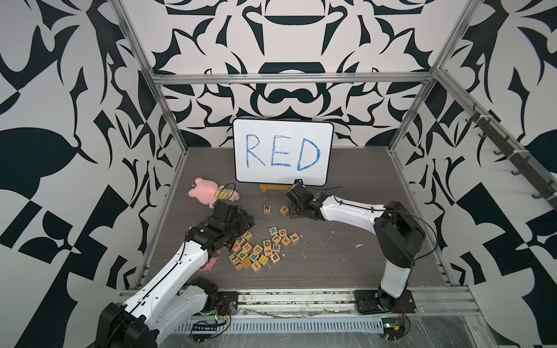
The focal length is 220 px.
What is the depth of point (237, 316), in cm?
73.2
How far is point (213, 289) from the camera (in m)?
0.665
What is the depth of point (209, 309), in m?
0.665
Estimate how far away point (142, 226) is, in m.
0.910
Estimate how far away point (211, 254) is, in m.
0.566
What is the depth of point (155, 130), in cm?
100.4
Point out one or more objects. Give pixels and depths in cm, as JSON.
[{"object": "wooden block letter J", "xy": [276, 239], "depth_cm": 87.6}, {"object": "aluminium base rail", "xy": [340, 304], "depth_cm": 76.5}, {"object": "wooden block teal K", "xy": [273, 230], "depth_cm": 89.5}, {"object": "wooden block brown K", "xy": [286, 240], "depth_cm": 86.8}, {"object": "wooden block letter F", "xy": [294, 237], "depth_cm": 87.8}, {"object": "wooden block letter D", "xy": [267, 244], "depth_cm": 86.1}]
